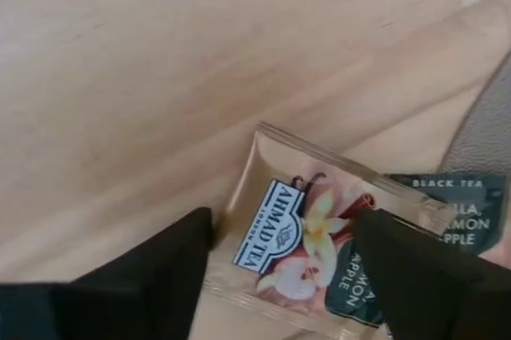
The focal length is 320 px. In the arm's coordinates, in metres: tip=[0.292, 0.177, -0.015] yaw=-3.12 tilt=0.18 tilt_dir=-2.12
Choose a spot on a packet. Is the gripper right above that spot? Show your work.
Packet: pixel (286, 271)
Where the gripper would land: (284, 223)
Gap right in the picture ≈ 0.001 m
Gap up in the picture ≈ -0.017 m
Picture right, in the arm's axes = (cos(yaw), sin(yaw)) = (cos(-3.12), sin(-3.12)) = (-1.000, -0.022)
Picture up, in the arm's axes = (-sin(yaw), cos(yaw)) = (0.022, -1.000)
Move = gap right × picture right + gap up × picture up = 0.001 × (-1.000, -0.022) + (-0.017) × (0.022, -1.000) = (-0.001, 0.017) m
Goal = tip + move = (0.292, 0.177) + (-0.001, 0.017) = (0.291, 0.194) m
Distance to move = √((-0.001)² + 0.017²) = 0.017 m
Lined up (within 0.02 m)? 0.017 < 0.02, so yes
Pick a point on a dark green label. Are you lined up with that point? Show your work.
Dark green label: pixel (351, 297)
Where the gripper would land: (284, 223)
Gap right in the picture ≈ 0.023 m
Gap up in the picture ≈ -0.028 m
Picture right, in the arm's axes = (cos(yaw), sin(yaw)) = (cos(-3.12), sin(-3.12)) = (-1.000, -0.022)
Picture up, in the arm's axes = (-sin(yaw), cos(yaw)) = (0.022, -1.000)
Move = gap right × picture right + gap up × picture up = 0.023 × (-1.000, -0.022) + (-0.028) × (0.022, -1.000) = (-0.024, 0.027) m
Goal = tip + move = (0.292, 0.177) + (-0.024, 0.027) = (0.268, 0.204) m
Distance to move = √((-0.024)² + 0.027²) = 0.036 m
Lined up (within 0.02 m)? 0.036 ≥ 0.02, so no
